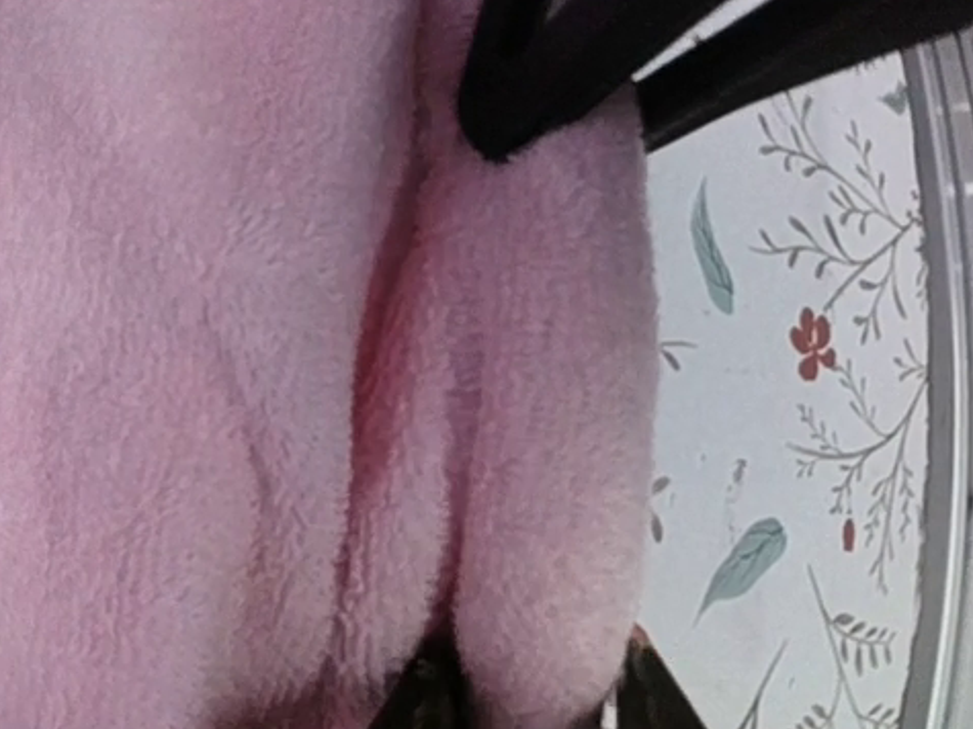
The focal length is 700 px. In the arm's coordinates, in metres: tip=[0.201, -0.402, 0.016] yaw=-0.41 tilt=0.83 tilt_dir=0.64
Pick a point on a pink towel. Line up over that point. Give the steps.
Pink towel: at (267, 386)
Where the gripper would land: (535, 673)
Error right in the picture ≈ -0.039 m
Error up in the picture ≈ 0.041 m
Picture right, in the arm's axes = (cos(yaw), sin(yaw)) = (cos(-0.41), sin(-0.41)) = (0.917, -0.399)
Picture up, in the arm's axes = (-sin(yaw), cos(yaw)) = (0.399, 0.917)
Move = error right × picture right + error up × picture up = -0.039 × (0.917, -0.399) + 0.041 × (0.399, 0.917) = (-0.019, 0.053) m
Target = tip + move = (0.201, -0.402) + (-0.019, 0.053) = (0.182, -0.349) m
Distance to move = √((-0.019)² + 0.053²) = 0.056 m
Lined up to begin with (within 0.02 m)? 0.056 ≥ 0.02, so no
